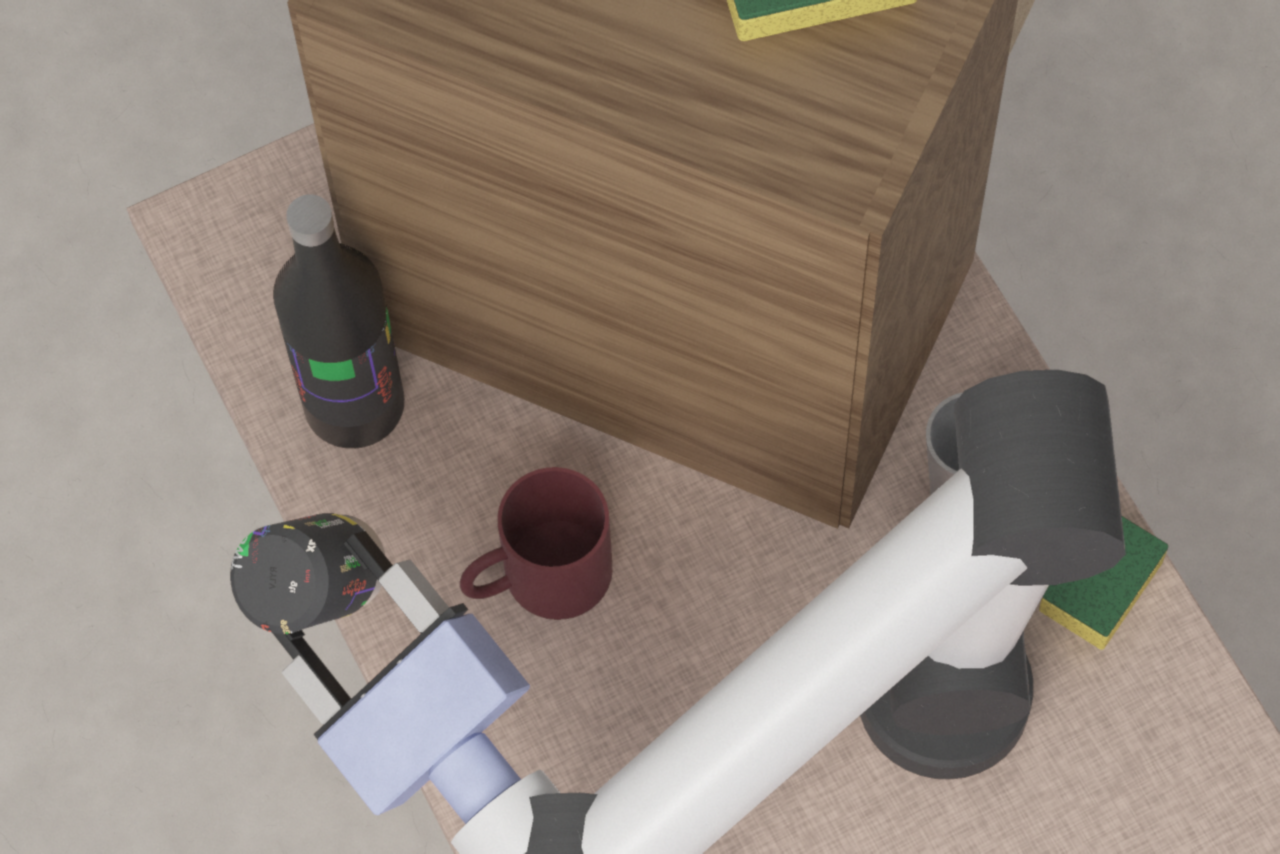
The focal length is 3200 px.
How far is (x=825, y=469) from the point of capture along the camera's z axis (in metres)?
2.259

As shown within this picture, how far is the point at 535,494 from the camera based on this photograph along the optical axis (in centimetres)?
229.3

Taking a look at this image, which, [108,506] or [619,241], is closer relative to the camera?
[619,241]

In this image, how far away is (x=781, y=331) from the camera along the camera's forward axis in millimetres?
2090

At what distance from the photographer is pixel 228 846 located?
10.098 feet

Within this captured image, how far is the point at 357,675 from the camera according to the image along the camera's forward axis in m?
3.146

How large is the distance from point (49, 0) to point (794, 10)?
1.691 metres

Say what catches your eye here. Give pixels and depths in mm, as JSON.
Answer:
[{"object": "mug", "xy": [549, 545], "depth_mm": 2340}, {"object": "jar", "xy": [301, 573], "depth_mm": 1971}]

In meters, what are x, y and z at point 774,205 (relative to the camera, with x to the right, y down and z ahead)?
(0.081, -0.134, 1.938)

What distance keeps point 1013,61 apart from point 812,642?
161.2cm

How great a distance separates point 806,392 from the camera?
2157 millimetres

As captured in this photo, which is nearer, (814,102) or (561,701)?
(814,102)

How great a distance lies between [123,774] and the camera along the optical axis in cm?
310.9

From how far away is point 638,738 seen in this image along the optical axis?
89.88 inches

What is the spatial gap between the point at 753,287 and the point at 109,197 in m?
1.468

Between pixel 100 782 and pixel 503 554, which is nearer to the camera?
pixel 503 554

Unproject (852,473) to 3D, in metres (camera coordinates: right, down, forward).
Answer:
(0.150, 0.033, 2.253)

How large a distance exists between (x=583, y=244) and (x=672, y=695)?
14.59 inches
